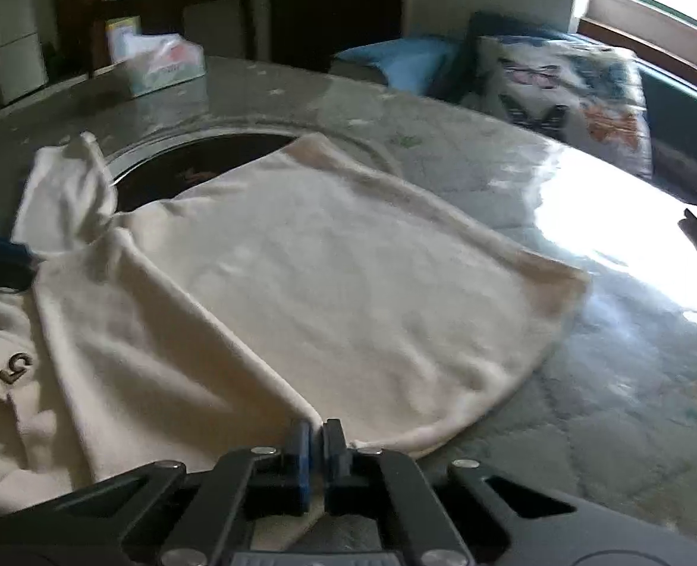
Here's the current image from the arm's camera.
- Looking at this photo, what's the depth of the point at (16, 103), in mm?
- Roughly 2943 millimetres.
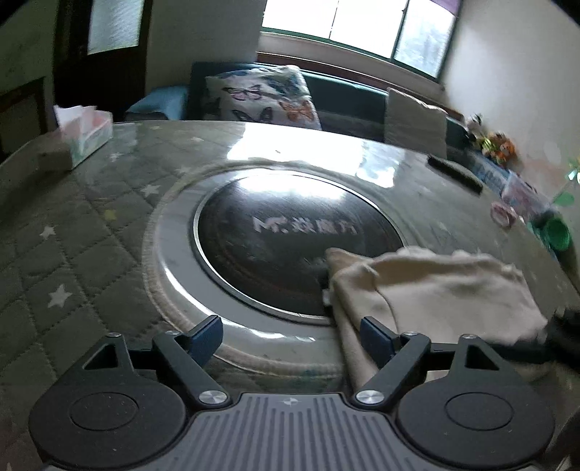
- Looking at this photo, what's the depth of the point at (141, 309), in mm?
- Roughly 168 millimetres.
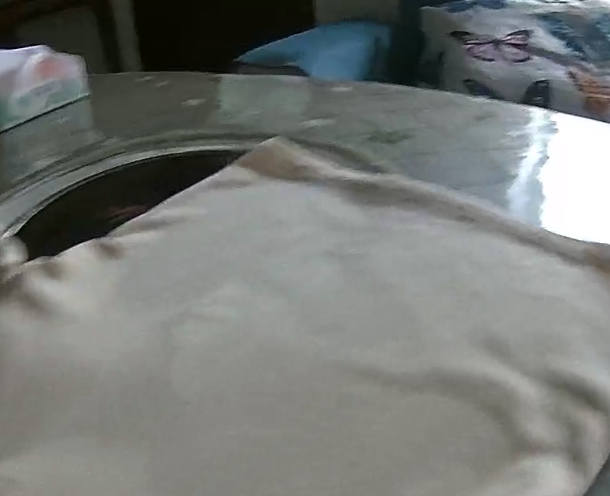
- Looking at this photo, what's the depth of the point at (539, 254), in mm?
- Roughly 296 millimetres.
